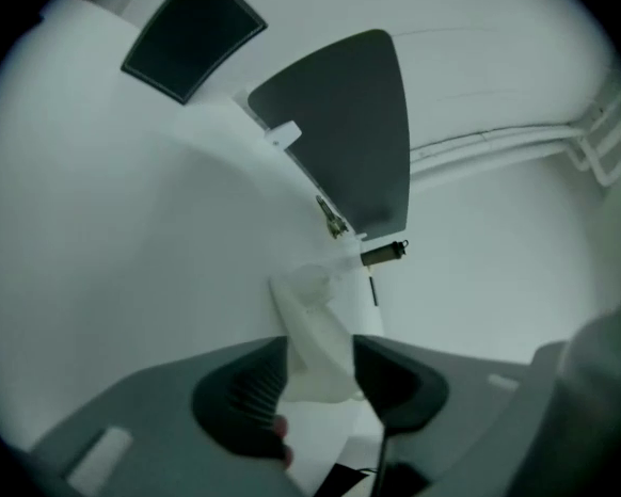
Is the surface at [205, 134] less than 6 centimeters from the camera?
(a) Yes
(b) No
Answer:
b
